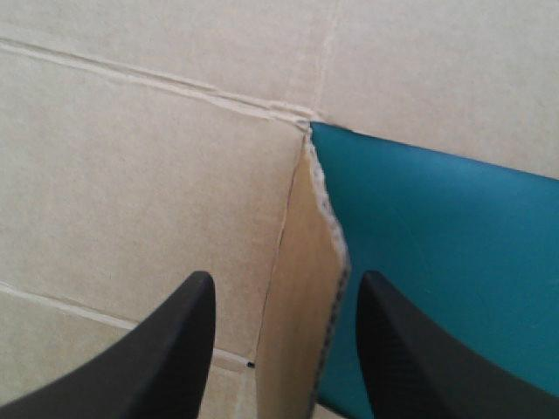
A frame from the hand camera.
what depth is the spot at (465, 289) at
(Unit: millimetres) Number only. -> 155
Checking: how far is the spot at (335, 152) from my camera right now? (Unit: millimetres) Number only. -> 150
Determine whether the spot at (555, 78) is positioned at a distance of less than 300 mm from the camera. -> Yes
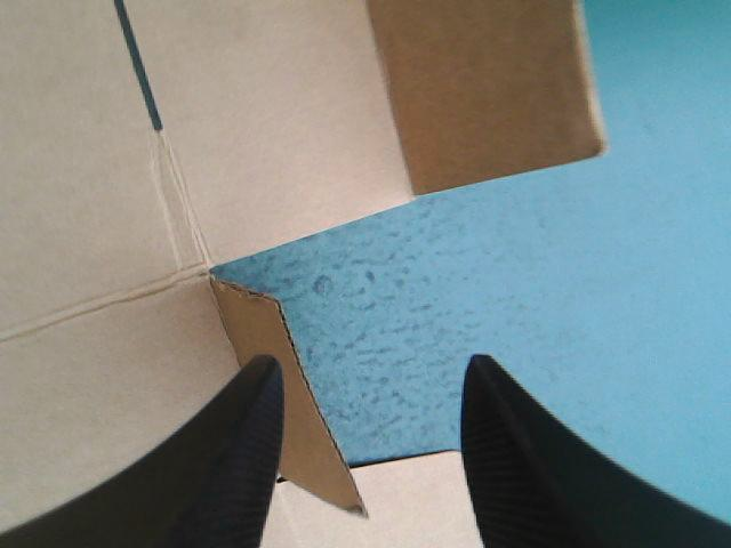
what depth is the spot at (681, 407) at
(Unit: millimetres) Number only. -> 338
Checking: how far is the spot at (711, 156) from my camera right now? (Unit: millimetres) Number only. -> 331
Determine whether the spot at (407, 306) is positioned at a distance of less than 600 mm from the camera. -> Yes
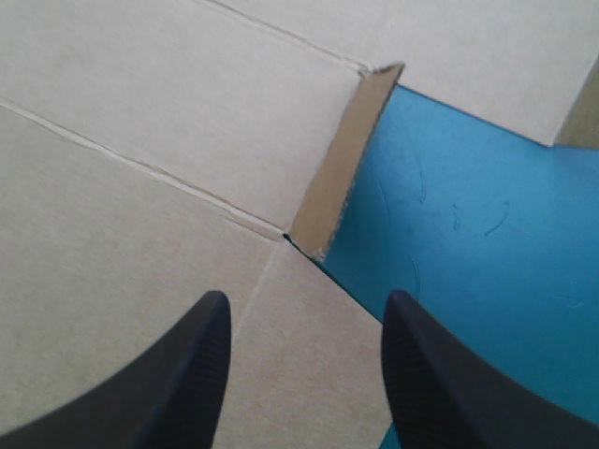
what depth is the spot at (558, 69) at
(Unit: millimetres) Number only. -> 233
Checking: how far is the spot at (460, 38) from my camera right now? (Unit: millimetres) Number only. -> 237
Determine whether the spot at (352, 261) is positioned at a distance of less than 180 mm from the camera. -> No
